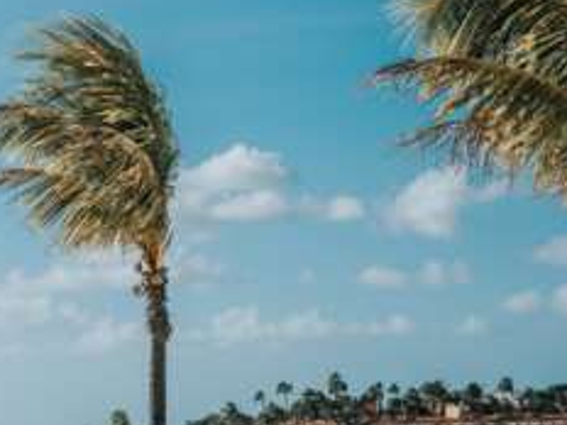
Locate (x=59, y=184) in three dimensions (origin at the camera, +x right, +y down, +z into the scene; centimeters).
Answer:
(-267, -34, 1585)

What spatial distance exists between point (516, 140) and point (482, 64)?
0.71 meters

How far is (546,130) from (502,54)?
89cm

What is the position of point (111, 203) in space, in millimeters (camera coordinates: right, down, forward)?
(-2006, -100, 15457)

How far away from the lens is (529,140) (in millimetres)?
11260

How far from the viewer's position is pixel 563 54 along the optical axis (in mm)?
11415

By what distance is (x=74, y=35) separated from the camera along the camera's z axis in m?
15.6

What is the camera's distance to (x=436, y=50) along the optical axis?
11.8 meters

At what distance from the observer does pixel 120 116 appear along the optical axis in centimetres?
1544

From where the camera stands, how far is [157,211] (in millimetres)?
15486

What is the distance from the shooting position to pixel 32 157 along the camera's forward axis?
1607cm

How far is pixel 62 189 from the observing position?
15.8 metres

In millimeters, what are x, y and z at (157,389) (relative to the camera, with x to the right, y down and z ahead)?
(-1477, 2069, 15584)

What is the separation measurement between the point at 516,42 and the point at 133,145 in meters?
5.19

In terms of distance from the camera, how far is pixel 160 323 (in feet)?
52.0
